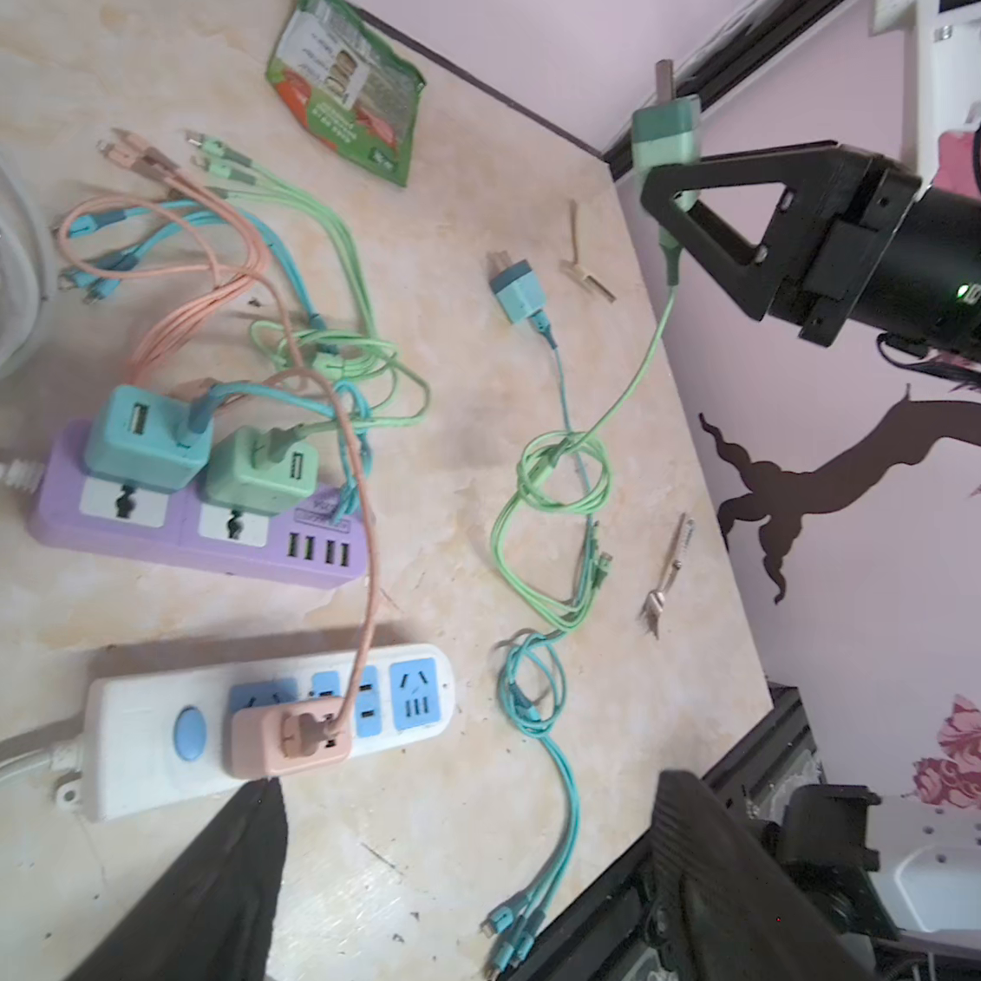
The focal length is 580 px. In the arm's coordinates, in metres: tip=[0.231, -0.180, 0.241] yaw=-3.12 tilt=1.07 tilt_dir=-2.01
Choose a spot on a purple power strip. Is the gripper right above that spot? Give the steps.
Purple power strip: at (88, 513)
Spot straight below the gripper: (138, 790)
Offset right in the image ≈ -0.042 m
Offset up in the image ≈ 0.101 m
Image right, in the arm's axes = (cos(yaw), sin(yaw)) = (cos(-3.12), sin(-3.12)) = (-1.000, -0.022)
Image up, in the arm's axes = (-sin(yaw), cos(yaw)) = (0.022, -1.000)
Move = offset right × image right + offset up × image up = -0.042 × (-1.000, -0.022) + 0.101 × (0.022, -1.000) = (0.044, -0.100) m
New position = tip + move = (0.231, -0.180) + (0.044, -0.100) = (0.275, -0.280) m
Length of the move = √(0.044² + (-0.100)²) = 0.109 m
Lined up (within 0.02 m)? 0.109 ≥ 0.02, so no
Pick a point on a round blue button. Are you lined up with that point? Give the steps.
Round blue button: at (192, 727)
Spot straight below the gripper: (138, 790)
Offset right in the image ≈ 0.016 m
Offset up in the image ≈ 0.023 m
Image right, in the arm's axes = (cos(yaw), sin(yaw)) = (cos(-3.12), sin(-3.12)) = (-1.000, -0.022)
Image up, in the arm's axes = (-sin(yaw), cos(yaw)) = (0.022, -1.000)
Move = offset right × image right + offset up × image up = 0.016 × (-1.000, -0.022) + 0.023 × (0.022, -1.000) = (-0.015, -0.023) m
New position = tip + move = (0.231, -0.180) + (-0.015, -0.023) = (0.216, -0.203) m
Length of the move = √((-0.015)² + (-0.023)²) = 0.027 m
Lined up (within 0.02 m)? 0.027 ≥ 0.02, so no
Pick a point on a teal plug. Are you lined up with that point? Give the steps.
Teal plug: at (147, 448)
Spot straight below the gripper: (138, 790)
Offset right in the image ≈ -0.033 m
Offset up in the image ≈ 0.115 m
Image right, in the arm's axes = (cos(yaw), sin(yaw)) = (cos(-3.12), sin(-3.12)) = (-1.000, -0.022)
Image up, in the arm's axes = (-sin(yaw), cos(yaw)) = (0.022, -1.000)
Move = offset right × image right + offset up × image up = -0.033 × (-1.000, -0.022) + 0.115 × (0.022, -1.000) = (0.036, -0.114) m
New position = tip + move = (0.231, -0.180) + (0.036, -0.114) = (0.267, -0.294) m
Length of the move = √(0.036² + (-0.114)²) = 0.120 m
Lined up (within 0.02 m)? 0.120 ≥ 0.02, so no
